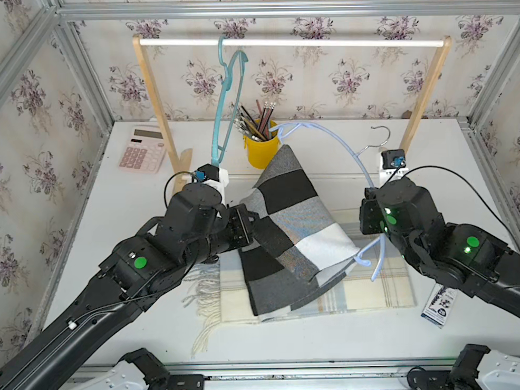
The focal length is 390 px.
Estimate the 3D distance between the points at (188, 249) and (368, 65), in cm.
81.7
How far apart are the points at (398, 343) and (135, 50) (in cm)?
82.3
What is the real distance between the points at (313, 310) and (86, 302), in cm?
51.6
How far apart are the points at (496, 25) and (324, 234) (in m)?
0.769
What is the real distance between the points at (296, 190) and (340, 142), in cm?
13.4
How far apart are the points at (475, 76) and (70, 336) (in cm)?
118.6
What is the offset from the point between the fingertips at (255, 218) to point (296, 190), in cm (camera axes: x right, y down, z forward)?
8.0, -4.6, 7.2
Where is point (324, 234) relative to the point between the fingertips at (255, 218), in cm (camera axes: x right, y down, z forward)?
12.7, 2.9, -0.3
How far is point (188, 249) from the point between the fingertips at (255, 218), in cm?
19.8
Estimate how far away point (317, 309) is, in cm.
84.8
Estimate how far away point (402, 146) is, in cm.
97.1
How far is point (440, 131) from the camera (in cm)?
123.0
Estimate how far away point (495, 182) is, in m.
1.120
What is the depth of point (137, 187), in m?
1.086
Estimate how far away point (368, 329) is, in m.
0.852
